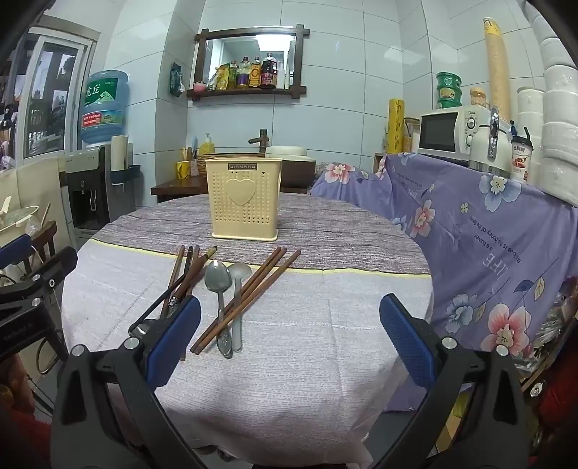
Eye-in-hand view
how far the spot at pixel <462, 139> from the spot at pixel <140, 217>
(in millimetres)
1156 millimetres

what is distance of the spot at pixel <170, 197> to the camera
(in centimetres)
100.0 centimetres

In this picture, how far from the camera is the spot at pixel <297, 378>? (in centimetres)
15.9 centimetres

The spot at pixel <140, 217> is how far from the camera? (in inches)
20.4 inches

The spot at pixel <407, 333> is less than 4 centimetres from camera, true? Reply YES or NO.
NO

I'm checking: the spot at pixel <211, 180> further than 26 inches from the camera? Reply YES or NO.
NO

